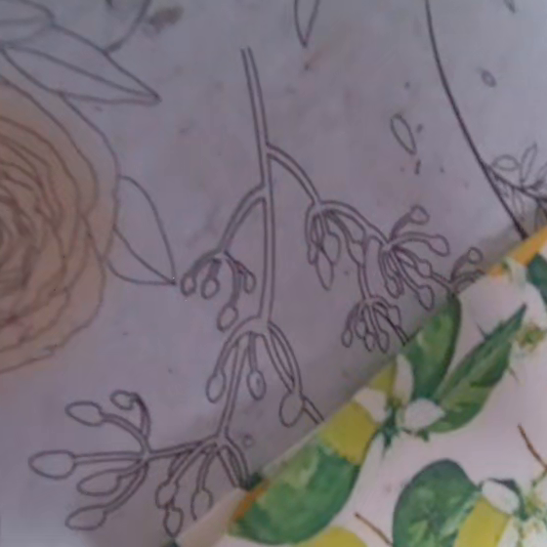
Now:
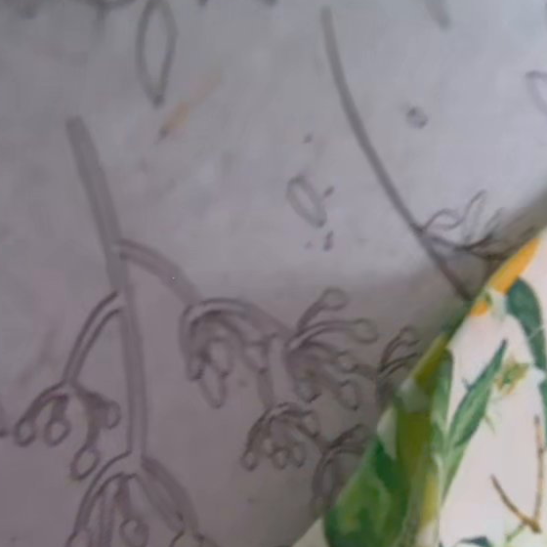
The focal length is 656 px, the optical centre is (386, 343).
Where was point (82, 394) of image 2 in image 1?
[231, 261]
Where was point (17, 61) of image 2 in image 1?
[214, 3]
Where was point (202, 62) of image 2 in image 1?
[337, 18]
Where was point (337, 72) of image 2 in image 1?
[431, 37]
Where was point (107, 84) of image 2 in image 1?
[272, 27]
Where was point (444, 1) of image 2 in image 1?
out of view
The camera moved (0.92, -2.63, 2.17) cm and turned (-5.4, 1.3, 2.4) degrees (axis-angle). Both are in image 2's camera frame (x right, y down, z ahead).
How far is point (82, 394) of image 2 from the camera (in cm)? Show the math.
In image 1: (231, 261)
Lens distortion: small
Without the rotation = (231, 261) rotated by (5.4, -1.3, -2.4) degrees = (208, 204)
Disparity in y = 204 - 394 = -190 px
Pixels from centre = 204 - 343 = -139 px
Depth = (focal length · move down - pixels from centre · move ahead) / disparity = (656 · (-2.63) - (-139) · 2.17) / (-190) = (-1725.28 - (-301.63)) / (-190) = -1423.65 / (-190) = 7.5 cm
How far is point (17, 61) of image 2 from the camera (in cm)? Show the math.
In image 1: (214, 3)
Lens distortion: small, but non-square pixels can throw off triangulation
Estimated depth ≈ 6.8 cm
